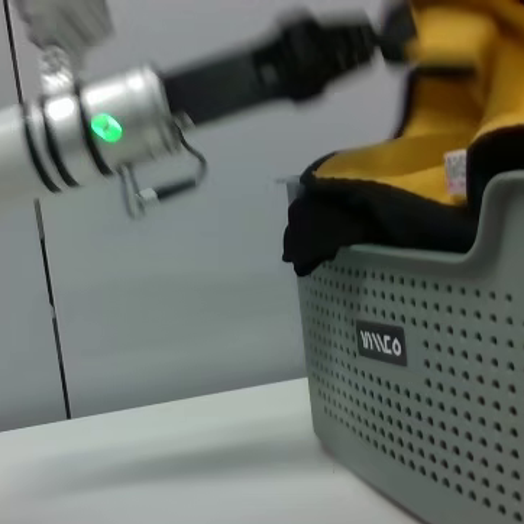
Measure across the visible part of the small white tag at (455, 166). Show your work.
Physical size ≈ 2.4 cm
Edge pixels: (455, 151), (455, 196)
Apparent size = 196 - 151 = 45 px
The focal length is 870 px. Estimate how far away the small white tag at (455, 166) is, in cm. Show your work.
Depth = focal length * physical size / apparent size = 870 * 2.4 / 45 = 46.4 cm
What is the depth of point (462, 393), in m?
0.43
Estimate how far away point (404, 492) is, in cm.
51.0
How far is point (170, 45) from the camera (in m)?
0.81
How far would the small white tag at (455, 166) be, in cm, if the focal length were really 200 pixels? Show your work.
Depth = focal length * physical size / apparent size = 200 * 2.4 / 45 = 10.7 cm
